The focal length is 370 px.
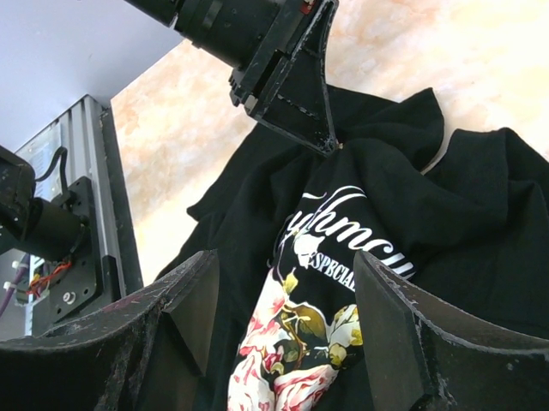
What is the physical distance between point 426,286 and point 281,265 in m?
0.093

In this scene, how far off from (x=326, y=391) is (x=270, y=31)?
23.7cm

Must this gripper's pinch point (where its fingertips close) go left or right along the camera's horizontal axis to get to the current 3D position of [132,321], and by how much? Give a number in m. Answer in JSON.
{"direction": "left", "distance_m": 0.034}

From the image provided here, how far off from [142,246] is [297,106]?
0.244 meters

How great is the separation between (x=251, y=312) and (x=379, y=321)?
0.181 metres

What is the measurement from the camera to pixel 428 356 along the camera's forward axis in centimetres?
6.9

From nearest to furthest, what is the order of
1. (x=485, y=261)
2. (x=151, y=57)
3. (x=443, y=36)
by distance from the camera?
(x=485, y=261) < (x=443, y=36) < (x=151, y=57)

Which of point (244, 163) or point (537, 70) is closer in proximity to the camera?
point (537, 70)

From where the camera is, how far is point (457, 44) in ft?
1.108

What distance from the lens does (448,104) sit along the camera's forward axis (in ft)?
1.027

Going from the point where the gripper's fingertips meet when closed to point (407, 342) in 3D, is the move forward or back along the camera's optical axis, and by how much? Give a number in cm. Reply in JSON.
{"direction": "back", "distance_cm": 6.8}

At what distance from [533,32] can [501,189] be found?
0.199 m

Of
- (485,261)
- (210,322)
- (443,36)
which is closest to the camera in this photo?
(210,322)

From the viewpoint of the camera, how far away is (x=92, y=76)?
0.648 metres

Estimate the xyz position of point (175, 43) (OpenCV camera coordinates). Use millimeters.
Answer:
(-172, -284, 656)

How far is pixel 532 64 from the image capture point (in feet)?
0.958

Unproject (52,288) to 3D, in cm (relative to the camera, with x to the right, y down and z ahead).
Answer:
(-25.8, 9.7, 44.3)

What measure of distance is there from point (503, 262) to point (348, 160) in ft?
0.401

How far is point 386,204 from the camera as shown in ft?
0.776

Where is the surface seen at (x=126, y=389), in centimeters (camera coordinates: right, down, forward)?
(-2.8, 3.4, 7.0)

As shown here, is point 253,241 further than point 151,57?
No

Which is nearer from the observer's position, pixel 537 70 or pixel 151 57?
pixel 537 70

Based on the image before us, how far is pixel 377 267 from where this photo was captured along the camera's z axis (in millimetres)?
119

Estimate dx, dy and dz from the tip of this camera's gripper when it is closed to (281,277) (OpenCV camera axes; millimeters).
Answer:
(1, 26, 95)

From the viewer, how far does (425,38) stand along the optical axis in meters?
0.360

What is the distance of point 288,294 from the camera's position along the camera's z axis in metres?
0.237

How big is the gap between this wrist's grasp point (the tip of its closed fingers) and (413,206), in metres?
0.112
